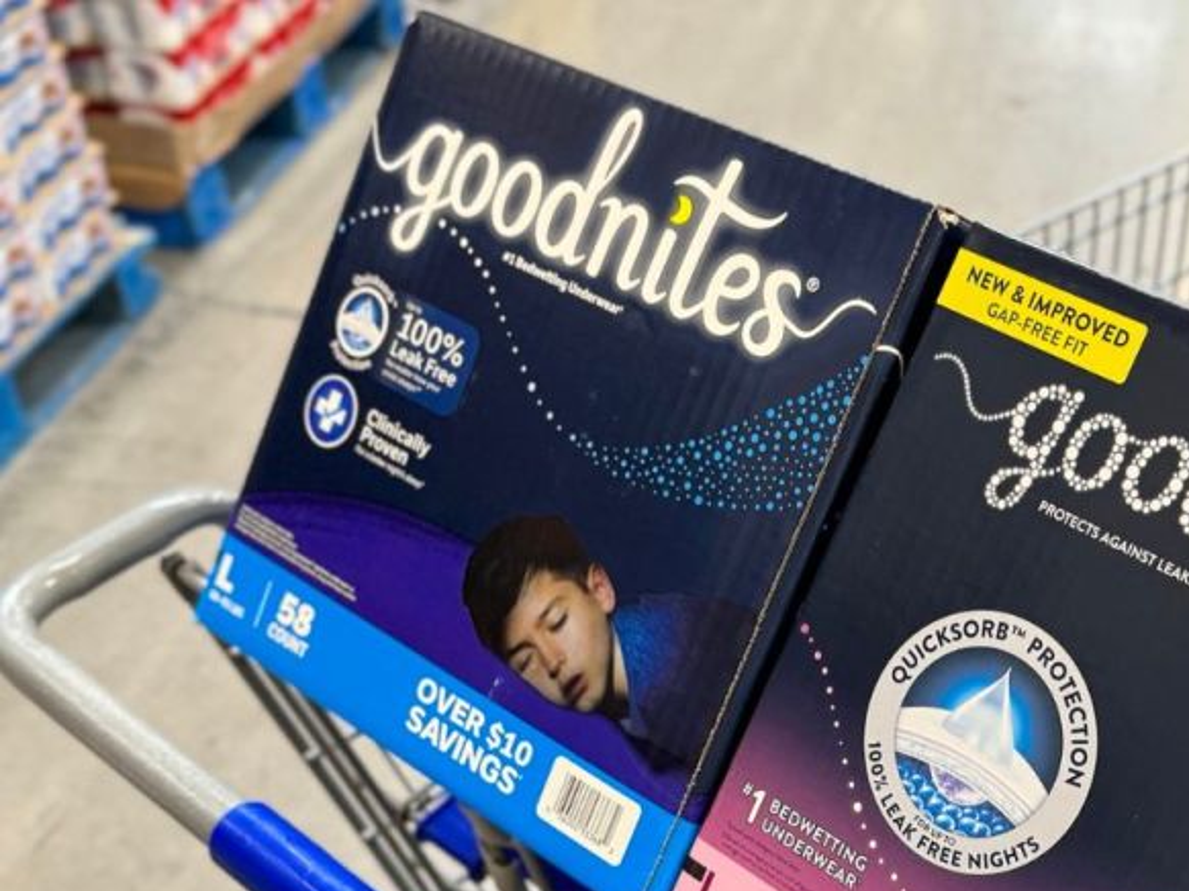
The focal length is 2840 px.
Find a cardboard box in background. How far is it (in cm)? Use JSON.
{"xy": [581, 421], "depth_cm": 128.6}
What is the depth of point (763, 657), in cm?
123.3
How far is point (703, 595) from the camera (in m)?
1.248
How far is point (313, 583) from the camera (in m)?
1.346
